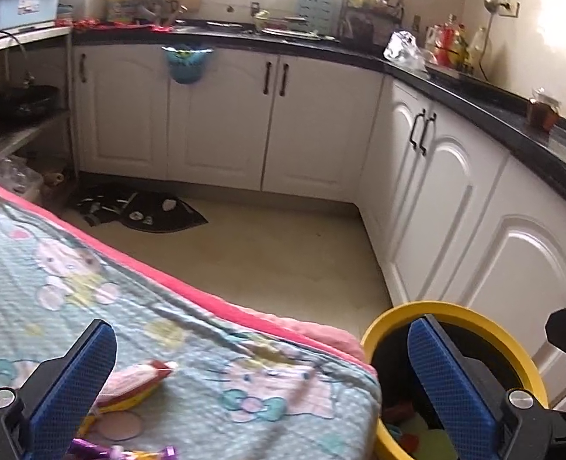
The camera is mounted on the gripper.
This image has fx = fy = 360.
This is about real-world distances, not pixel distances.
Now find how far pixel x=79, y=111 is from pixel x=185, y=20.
0.68 metres

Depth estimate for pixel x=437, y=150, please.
0.88 metres

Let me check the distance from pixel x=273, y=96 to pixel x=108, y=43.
0.70 metres

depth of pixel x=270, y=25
1.45 metres

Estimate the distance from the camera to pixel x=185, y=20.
1.49 metres

